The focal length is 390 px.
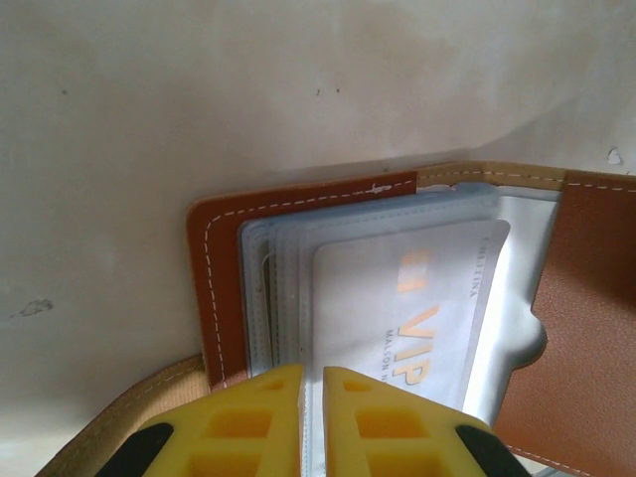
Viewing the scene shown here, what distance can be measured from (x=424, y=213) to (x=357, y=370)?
4.4 centimetres

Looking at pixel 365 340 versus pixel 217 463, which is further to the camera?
pixel 365 340

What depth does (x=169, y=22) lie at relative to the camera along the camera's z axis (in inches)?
2.66

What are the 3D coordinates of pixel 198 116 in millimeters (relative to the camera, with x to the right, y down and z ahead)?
(-22, -24, 76)

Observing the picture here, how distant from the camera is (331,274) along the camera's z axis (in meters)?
0.088

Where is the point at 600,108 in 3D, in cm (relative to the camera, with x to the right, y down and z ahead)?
(9.3, -4.3, 12.4)

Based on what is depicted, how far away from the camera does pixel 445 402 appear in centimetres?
12.6

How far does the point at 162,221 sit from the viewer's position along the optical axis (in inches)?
3.19

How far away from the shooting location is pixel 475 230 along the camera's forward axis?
10.1 cm

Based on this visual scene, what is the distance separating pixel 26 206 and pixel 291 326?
0.058 meters

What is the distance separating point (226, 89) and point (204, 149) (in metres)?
0.012

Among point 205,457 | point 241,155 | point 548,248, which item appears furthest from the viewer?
point 548,248

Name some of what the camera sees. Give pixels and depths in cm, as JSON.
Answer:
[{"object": "open card holder", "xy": [576, 329], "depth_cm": 11.2}]

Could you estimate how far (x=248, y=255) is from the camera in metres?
0.084

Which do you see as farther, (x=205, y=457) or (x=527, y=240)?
(x=527, y=240)

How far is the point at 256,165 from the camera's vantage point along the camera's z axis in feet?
0.278

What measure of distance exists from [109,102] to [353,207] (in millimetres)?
53

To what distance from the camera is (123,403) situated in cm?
8.9
